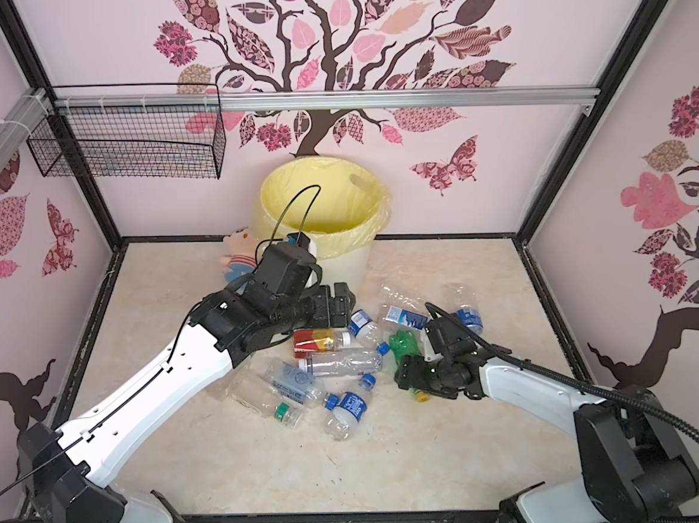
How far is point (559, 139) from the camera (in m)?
1.069
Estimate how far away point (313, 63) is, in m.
0.907
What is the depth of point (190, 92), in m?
0.944
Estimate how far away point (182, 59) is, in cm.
89.0
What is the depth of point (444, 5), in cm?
82.3
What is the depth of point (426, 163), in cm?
112.7
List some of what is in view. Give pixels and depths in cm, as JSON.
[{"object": "black wire mesh basket", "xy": [164, 135], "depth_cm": 123.4}]
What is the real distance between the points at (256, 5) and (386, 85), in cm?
31.6
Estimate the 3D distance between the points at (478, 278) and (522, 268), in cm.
12.9
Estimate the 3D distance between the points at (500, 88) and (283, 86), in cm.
47.8
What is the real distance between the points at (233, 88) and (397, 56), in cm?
35.4
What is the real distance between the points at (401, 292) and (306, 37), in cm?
61.8
